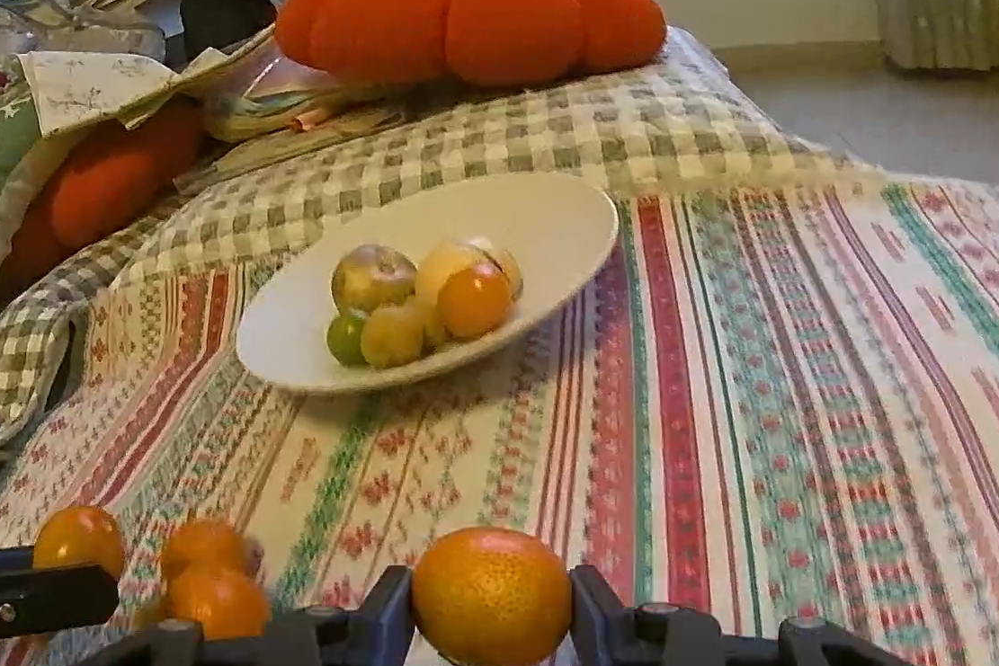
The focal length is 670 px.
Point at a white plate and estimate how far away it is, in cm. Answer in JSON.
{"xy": [557, 223], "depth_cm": 33.0}
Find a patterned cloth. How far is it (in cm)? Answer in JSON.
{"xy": [922, 413], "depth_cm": 20.9}
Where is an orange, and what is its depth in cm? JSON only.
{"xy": [492, 596], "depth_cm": 11.6}
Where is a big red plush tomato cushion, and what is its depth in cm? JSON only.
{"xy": [506, 12], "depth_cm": 41.7}
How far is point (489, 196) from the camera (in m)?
0.372
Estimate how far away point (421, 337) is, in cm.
27.6
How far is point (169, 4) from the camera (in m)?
1.001
